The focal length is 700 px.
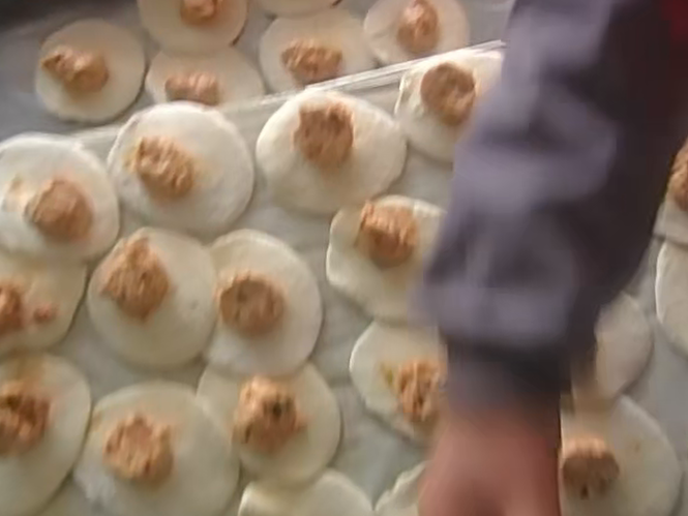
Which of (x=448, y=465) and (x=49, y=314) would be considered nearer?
(x=448, y=465)

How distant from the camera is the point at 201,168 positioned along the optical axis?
526 millimetres

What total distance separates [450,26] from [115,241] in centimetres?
32.8

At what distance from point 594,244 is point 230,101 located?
37.8cm

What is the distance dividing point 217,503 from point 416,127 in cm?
29.5

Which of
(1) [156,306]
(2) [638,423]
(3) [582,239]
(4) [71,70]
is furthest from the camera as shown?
(4) [71,70]

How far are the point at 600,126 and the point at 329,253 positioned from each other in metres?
0.25

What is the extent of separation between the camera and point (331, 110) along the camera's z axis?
19.23 inches

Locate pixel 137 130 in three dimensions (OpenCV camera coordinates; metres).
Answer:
(-0.151, -0.095, 0.537)

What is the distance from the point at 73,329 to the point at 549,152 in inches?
14.75

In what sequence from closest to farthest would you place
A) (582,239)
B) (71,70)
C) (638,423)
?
(582,239) → (638,423) → (71,70)

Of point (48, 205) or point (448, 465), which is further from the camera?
point (48, 205)

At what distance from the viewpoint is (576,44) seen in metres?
0.29

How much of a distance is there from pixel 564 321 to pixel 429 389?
0.573ft

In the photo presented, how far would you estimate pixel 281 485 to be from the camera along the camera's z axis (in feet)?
1.54

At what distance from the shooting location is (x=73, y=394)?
1.657 feet

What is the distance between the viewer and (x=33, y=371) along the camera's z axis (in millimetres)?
497

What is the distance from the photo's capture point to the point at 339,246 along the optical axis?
499 mm

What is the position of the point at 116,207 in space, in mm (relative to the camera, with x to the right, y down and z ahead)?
(-163, -38, 530)

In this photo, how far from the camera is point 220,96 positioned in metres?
0.59

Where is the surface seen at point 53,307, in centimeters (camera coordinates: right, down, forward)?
(-20.1, 3.4, 51.7)

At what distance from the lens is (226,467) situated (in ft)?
1.58

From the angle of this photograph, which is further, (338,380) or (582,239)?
(338,380)
